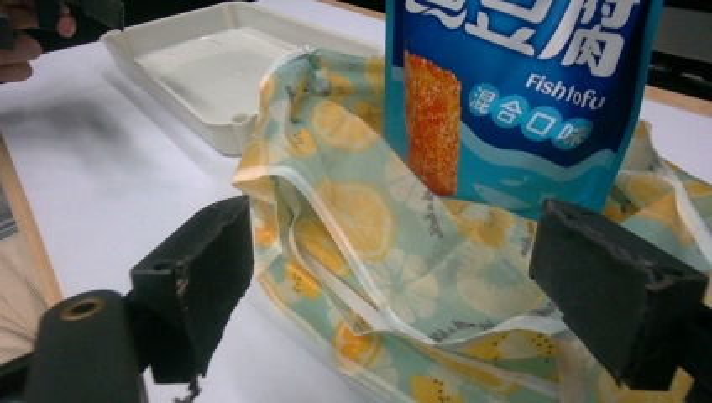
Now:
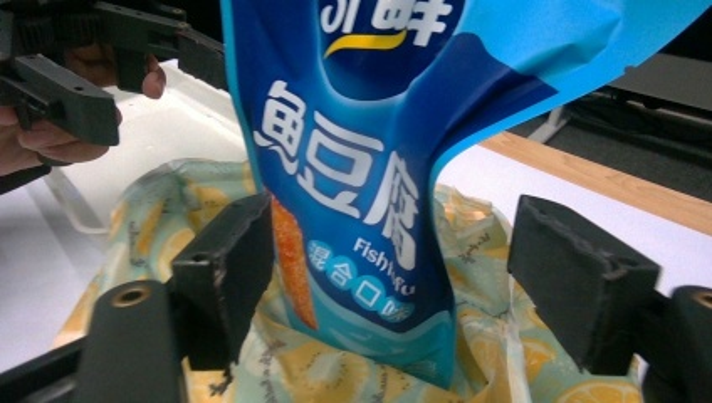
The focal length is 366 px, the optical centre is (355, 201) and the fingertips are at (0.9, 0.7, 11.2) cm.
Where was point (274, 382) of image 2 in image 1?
[439, 214]
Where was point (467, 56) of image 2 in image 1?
out of view
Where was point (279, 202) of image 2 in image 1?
[433, 63]
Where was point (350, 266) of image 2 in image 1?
[520, 102]
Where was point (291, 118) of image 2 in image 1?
out of view
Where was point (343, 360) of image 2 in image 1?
[491, 210]
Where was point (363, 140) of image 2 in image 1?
out of view
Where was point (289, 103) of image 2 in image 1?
out of view
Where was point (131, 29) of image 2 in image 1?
out of view
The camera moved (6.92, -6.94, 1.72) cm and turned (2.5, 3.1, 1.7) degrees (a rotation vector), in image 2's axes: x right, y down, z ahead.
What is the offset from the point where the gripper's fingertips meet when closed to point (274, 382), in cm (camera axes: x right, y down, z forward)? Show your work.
In image 1: (439, 214)
Lens distortion: small
Corrected for the turn = (439, 214) rotated by (-2.5, -3.1, -1.7) degrees = (419, 228)
Parallax in y = 228 - 382 = -154 px
Pixels from centre = 228 - 201 = 27 px
Depth = (focal length * move down - pixels from centre * move ahead) / parallax = (366 * (-6.94) - 27 * 1.72) / (-154) = (-2540.04 - 46.44) / (-154) = -2586.48 / (-154) = 16.8 cm
Right of the camera = (x - centre x) * depth / focal length = (274 - 355) * 16.8 / 366 = -3.7 cm
Down from the camera = (y - centre y) * depth / focal length = (382 - 201) * 16.8 / 366 = 8.3 cm
Offset = (right, down, depth) - fingertips = (-3.7, 8.3, 16.8) - (0.9, 0.7, 11.2) = (-4.6, 7.6, 5.6) cm
Is that point where the fingertips would close? no
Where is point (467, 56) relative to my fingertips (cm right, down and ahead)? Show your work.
In image 1: out of view, so can't triangulate
Depth by eye ≈ 10.8 cm
Right of the camera = (x - centre x) * depth / focal length = (467 - 355) * 10.8 / 366 = 3.3 cm
Down from the camera = (y - centre y) * depth / focal length = (56 - 201) * 10.8 / 366 = -4.3 cm
Offset = (right, down, depth) - fingertips = (3.3, -4.3, 10.8) - (0.9, 0.7, 11.2) = (2.4, -5.0, -0.4) cm
Is that point where the fingertips would close? no
